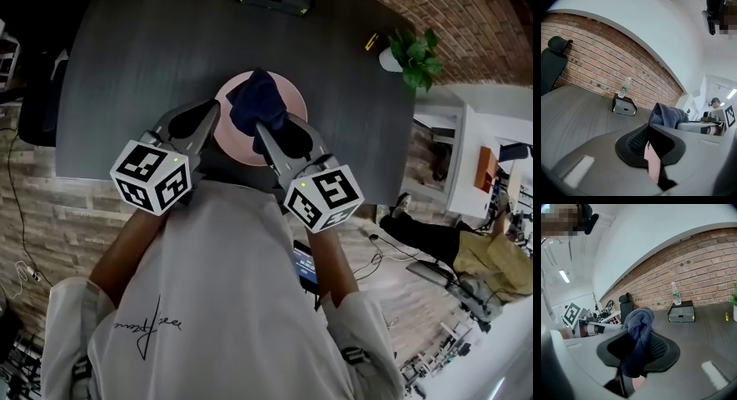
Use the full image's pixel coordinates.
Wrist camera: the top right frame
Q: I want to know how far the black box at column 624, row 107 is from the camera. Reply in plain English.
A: The depth at the black box at column 624, row 107 is 0.471 m.
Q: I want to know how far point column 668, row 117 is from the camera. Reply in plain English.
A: The depth at point column 668, row 117 is 0.117 m.
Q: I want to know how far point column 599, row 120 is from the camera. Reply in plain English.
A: The depth at point column 599, row 120 is 0.301 m.
